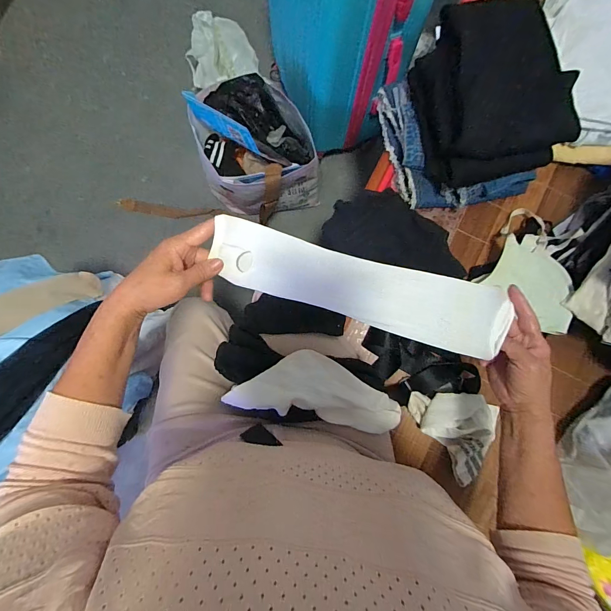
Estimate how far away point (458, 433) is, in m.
0.564
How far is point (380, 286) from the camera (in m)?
0.378
